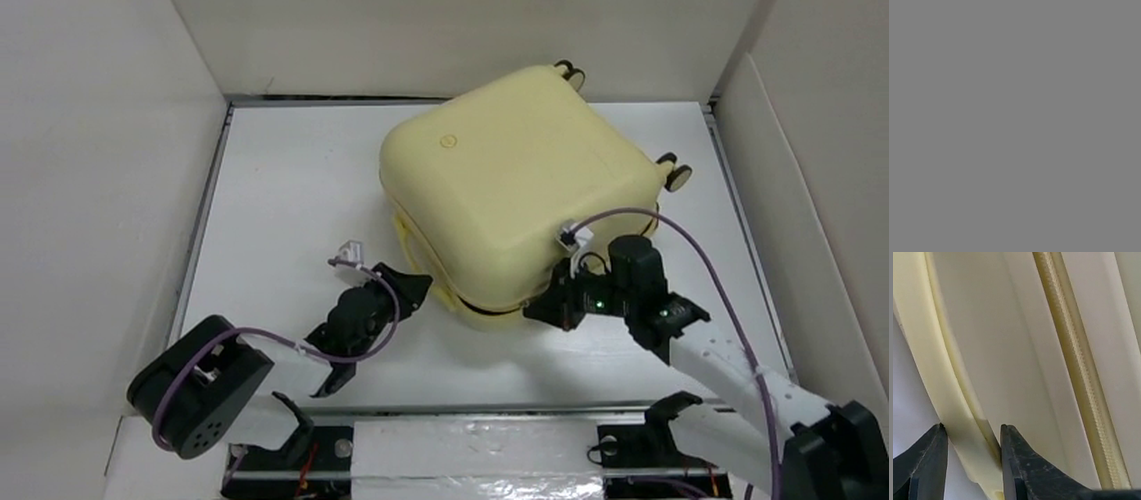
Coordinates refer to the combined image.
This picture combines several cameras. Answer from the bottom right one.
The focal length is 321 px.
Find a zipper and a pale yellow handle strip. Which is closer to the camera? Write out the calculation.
Zipper: pixel (1066, 334), depth ≈ 15.8 cm
Pale yellow handle strip: pixel (936, 366), depth ≈ 13.1 cm
Comparison: 13.1 < 15.8
Closer to the camera: pale yellow handle strip
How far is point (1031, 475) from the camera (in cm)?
8.6
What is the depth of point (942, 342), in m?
0.13
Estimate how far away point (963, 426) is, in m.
0.14
